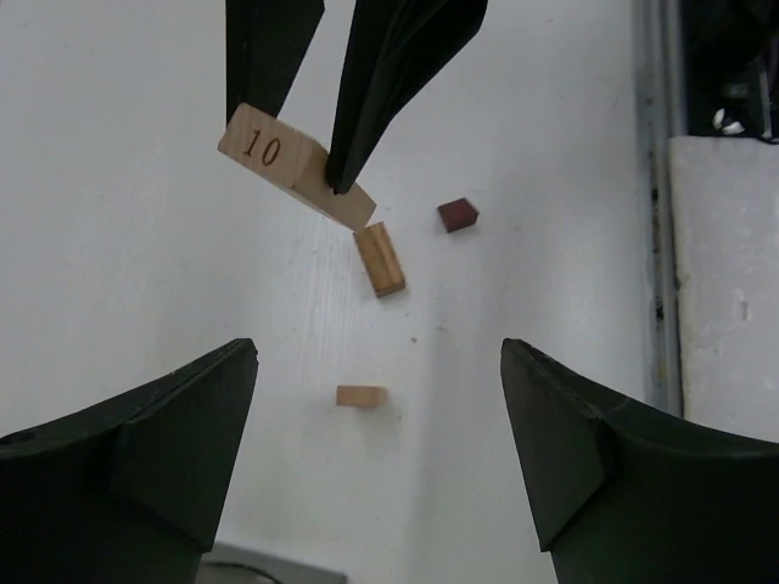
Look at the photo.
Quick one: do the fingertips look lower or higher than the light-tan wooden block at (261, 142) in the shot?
lower
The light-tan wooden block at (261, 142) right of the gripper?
no
